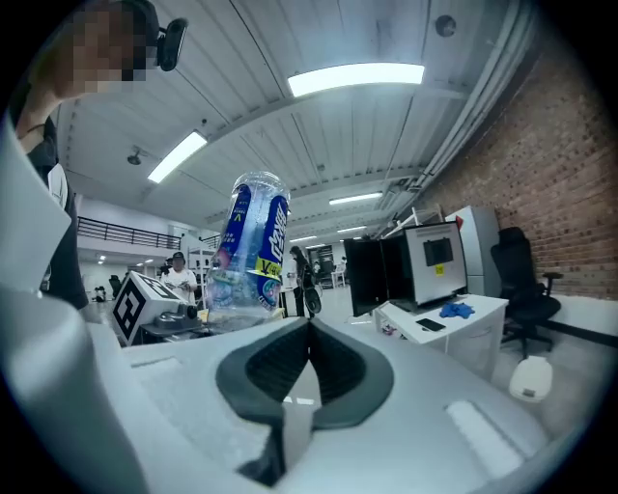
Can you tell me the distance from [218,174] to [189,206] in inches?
58.41

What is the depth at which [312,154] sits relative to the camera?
213.1cm

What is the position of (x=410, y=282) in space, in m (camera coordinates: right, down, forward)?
(0.533, 0.184, 0.675)

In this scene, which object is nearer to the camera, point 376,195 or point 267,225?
point 267,225

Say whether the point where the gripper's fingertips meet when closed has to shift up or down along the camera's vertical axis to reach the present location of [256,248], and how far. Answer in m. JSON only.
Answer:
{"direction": "up", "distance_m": 0.052}

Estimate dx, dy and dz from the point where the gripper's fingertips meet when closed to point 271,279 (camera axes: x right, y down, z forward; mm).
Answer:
(-33, -20, 40)

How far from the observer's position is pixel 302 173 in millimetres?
2594

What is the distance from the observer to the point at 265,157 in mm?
2026

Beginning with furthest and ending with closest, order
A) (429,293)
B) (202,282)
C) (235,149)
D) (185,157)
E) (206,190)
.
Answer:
(202,282) → (206,190) → (235,149) → (185,157) → (429,293)

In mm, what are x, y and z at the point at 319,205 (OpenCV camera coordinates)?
(236, -1163, 3873)

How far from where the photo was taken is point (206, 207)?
304.7cm

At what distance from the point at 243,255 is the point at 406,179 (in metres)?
3.96

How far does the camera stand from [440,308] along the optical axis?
24.06 inches

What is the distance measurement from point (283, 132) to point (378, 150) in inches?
63.24

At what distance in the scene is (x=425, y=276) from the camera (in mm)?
656

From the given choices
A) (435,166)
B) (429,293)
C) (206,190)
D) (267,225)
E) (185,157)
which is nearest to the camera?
(267,225)

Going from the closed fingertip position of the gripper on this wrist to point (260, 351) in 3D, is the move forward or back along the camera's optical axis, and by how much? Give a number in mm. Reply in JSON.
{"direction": "back", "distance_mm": 46}

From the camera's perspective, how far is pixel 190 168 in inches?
69.11

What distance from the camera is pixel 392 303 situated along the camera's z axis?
3.064ft

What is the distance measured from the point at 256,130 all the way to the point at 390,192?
125.24 inches

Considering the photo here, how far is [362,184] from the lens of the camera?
293.9 centimetres

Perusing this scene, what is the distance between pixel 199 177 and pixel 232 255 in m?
2.90

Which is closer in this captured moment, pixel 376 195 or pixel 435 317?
pixel 435 317

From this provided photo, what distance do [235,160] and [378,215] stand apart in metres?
4.02

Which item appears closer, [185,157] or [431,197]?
[185,157]

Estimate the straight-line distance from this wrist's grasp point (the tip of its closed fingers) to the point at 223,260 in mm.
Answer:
93

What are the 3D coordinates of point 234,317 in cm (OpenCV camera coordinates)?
(-7.3, 6.7, 12.2)
